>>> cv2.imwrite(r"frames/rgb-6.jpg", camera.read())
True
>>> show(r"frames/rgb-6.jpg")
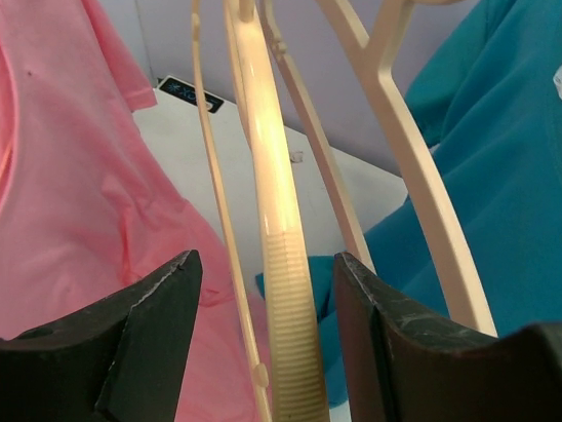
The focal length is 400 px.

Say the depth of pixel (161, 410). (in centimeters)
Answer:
Judging by eye, pixel (161, 410) is 10.6 cm from the camera.
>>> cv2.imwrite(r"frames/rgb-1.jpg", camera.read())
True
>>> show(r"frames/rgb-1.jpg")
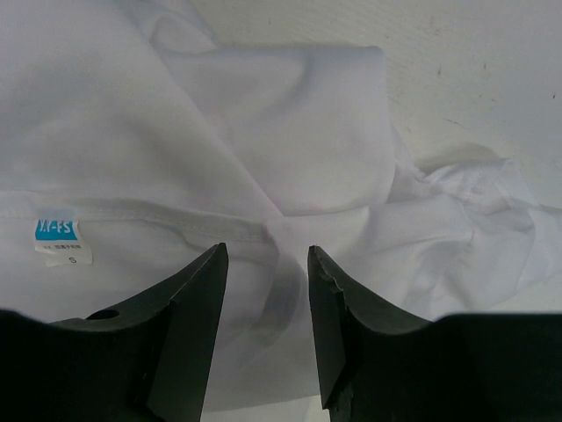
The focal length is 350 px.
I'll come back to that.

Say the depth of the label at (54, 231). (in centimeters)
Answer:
Looking through the camera, the label at (54, 231) is about 15.0 cm away.
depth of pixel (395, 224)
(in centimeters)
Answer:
Pixel (395, 224) sits 17.8 cm from the camera.
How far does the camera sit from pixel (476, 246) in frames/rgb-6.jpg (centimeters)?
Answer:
Pixel (476, 246) in frames/rgb-6.jpg appears at a camera distance of 23.2 cm.
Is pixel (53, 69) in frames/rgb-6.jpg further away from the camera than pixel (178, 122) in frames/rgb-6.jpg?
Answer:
no
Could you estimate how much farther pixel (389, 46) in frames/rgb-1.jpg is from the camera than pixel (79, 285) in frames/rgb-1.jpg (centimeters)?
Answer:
The depth gap between pixel (79, 285) in frames/rgb-1.jpg and the farther pixel (389, 46) in frames/rgb-1.jpg is 3.3 cm.
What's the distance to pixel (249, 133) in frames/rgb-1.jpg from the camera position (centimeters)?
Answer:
Along the camera's viewing axis, pixel (249, 133) in frames/rgb-1.jpg is 16.4 cm out.
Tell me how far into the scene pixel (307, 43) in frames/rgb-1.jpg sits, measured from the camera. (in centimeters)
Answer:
Seen from the camera, pixel (307, 43) in frames/rgb-1.jpg lies at a depth of 19.0 cm.
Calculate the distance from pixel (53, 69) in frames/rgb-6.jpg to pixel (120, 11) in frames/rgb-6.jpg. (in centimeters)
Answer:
A string stretched from pixel (53, 69) in frames/rgb-6.jpg to pixel (120, 11) in frames/rgb-6.jpg would measure 33.5 cm.
